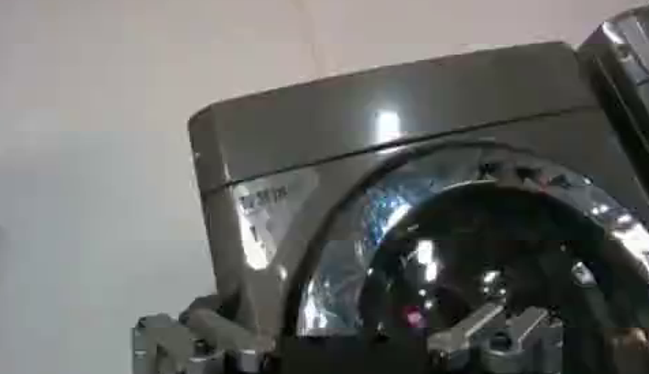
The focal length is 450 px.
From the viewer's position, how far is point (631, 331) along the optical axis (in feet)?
2.013

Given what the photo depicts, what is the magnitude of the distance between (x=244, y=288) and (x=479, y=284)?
33.1 centimetres

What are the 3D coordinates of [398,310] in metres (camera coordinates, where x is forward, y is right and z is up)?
(0.619, 0.102, -0.170)

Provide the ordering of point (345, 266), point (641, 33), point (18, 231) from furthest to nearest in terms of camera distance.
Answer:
1. point (18, 231)
2. point (641, 33)
3. point (345, 266)

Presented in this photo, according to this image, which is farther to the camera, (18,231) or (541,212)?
(18,231)

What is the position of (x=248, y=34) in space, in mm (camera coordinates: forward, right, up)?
(1704, -286, 574)

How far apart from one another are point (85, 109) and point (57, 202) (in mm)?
333

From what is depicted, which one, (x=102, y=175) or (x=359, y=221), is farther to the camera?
(x=102, y=175)

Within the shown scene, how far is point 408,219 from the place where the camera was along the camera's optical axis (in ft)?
1.973

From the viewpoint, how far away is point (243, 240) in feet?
1.963

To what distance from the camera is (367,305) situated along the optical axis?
57.8 cm

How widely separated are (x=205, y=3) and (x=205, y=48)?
0.215 m

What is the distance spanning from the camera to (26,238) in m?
1.310

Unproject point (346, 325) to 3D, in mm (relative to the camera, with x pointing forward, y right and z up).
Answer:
(553, 28, -170)

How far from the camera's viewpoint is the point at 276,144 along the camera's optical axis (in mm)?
653

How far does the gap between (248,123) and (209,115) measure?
6.3cm

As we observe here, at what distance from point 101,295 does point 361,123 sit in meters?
1.009

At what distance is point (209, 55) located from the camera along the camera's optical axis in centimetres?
164.4

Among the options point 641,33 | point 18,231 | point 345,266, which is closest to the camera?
point 345,266

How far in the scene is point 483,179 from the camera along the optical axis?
626 millimetres

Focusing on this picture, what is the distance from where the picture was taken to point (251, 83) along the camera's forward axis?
64.06 inches

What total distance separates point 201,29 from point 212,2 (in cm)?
14.1
